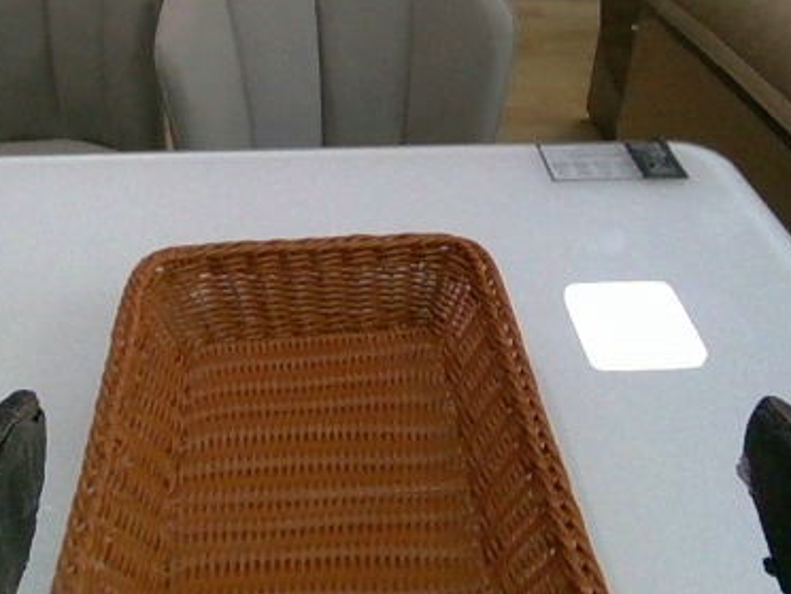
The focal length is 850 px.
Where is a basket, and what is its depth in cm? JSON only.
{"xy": [328, 529], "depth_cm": 45.7}
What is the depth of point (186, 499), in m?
0.471
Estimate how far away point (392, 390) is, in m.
0.540
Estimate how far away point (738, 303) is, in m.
0.653
